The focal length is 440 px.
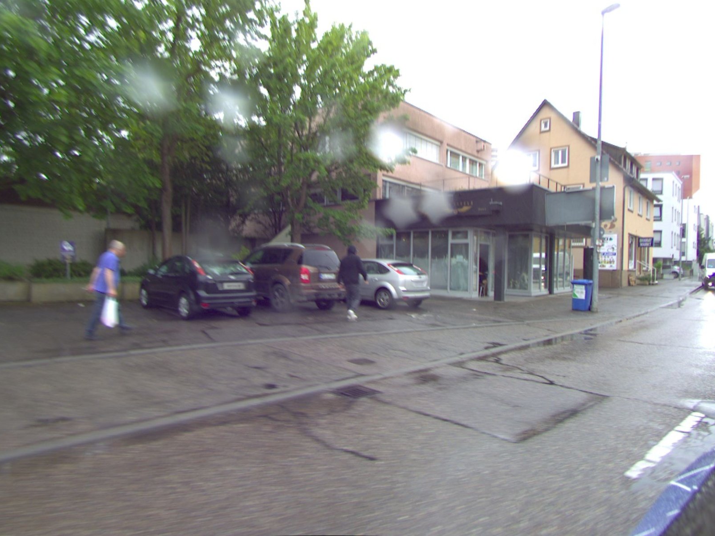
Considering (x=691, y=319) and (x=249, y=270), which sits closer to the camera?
(x=249, y=270)

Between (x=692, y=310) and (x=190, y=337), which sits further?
(x=692, y=310)

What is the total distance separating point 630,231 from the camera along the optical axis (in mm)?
30787

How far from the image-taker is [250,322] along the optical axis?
9.72 meters

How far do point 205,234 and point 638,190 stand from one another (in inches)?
1168

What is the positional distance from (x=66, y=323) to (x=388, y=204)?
14880mm

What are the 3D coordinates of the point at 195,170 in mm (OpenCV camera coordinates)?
(-7487, -4320, 20028)

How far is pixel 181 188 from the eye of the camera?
1918 centimetres

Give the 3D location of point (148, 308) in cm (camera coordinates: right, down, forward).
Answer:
(-552, 104, 1140)

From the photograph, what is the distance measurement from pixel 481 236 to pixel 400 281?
24.1ft

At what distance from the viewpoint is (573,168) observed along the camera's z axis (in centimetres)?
3137

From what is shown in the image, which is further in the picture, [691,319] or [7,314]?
[691,319]

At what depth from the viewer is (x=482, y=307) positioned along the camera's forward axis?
14782mm

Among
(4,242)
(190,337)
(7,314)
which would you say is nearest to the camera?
(190,337)

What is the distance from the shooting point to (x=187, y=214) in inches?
759

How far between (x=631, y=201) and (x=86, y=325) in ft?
109

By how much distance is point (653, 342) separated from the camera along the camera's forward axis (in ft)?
31.7

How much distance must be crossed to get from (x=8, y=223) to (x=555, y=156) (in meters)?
32.1

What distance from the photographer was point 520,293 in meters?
21.3

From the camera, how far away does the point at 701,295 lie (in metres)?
25.3

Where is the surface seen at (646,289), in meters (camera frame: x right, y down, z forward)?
(17.22, 1.24, 27.72)

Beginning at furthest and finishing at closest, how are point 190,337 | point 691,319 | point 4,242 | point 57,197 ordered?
1. point 4,242
2. point 691,319
3. point 57,197
4. point 190,337

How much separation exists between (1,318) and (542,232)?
20.9 m
